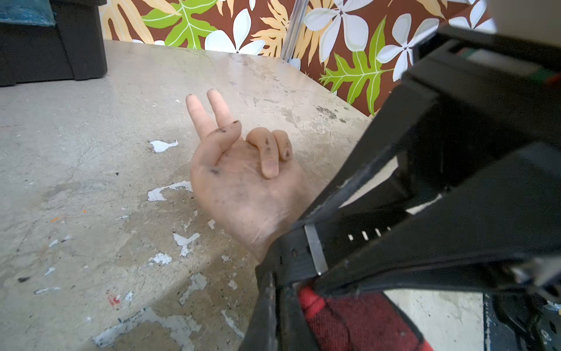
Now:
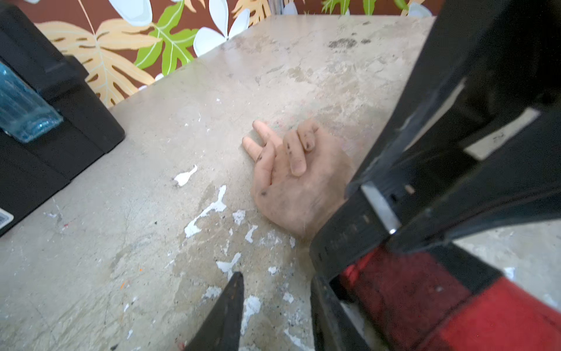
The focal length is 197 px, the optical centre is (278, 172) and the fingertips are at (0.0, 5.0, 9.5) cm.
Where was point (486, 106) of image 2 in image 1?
[410, 185]
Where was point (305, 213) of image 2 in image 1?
[266, 220]
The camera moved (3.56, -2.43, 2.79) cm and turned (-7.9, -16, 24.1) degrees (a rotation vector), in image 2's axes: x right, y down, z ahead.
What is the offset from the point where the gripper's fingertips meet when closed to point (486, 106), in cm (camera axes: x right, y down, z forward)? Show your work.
Match in image 1: (410, 185)
Lens distortion: small, but non-square pixels can throw off triangulation
Depth by eye ≈ 7.9 cm
Right of the camera ≈ 8.4 cm
Down from the camera ≈ -2.5 cm
Offset = (right, down, depth) − fingertips = (8.4, -2.5, 7.9) − (0.0, 5.0, 9.5) = (8.4, -7.5, -1.6) cm
Would the fingertips close on that exact spot? no
